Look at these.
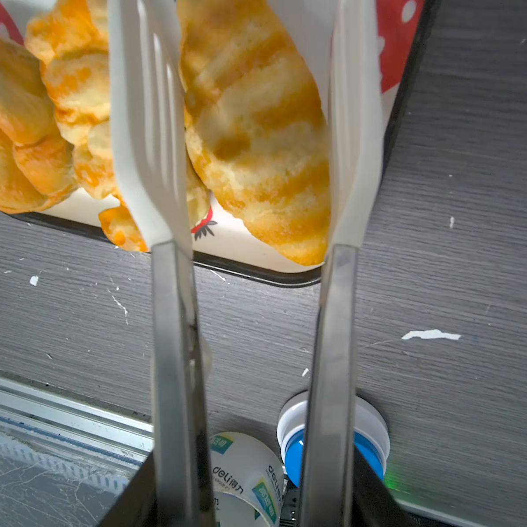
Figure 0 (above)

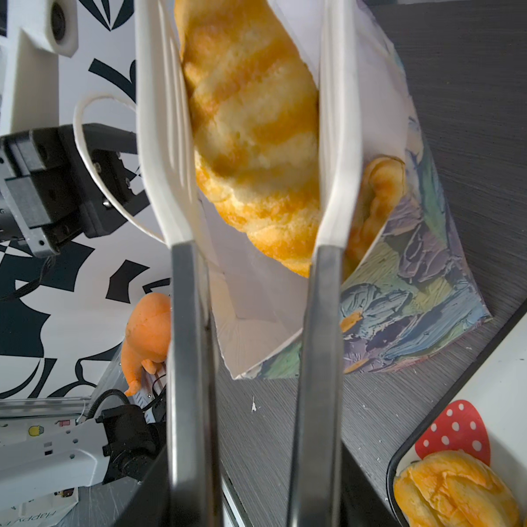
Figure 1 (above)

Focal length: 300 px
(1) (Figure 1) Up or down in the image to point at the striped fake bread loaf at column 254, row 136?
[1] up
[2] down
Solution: 1
